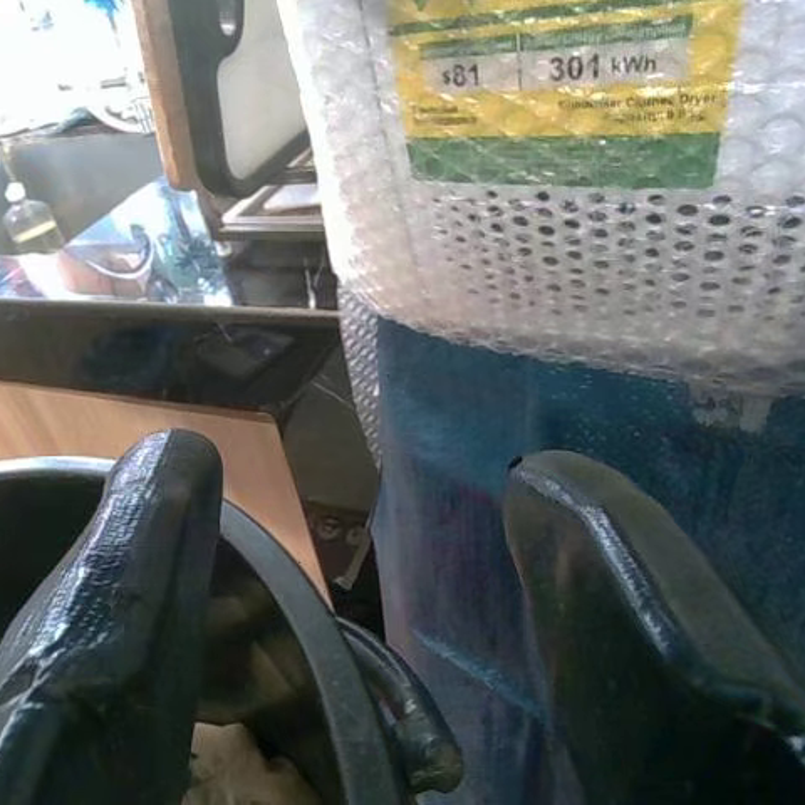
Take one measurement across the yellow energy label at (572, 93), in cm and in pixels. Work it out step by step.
True span ~ 8.1 cm
Opposite edges: (399, 93), (728, 93)
Span in the image = 728 - 399 = 329 px
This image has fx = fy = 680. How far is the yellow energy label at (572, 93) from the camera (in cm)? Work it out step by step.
Distance = focal length * true span / span in the image = 680 * 8.1 / 329 = 16.7 cm
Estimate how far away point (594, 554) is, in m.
0.074
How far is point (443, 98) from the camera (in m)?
0.186
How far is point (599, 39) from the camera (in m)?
0.155
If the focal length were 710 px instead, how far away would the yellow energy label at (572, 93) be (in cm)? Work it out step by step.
Distance = focal length * true span / span in the image = 710 * 8.1 / 329 = 17.5 cm
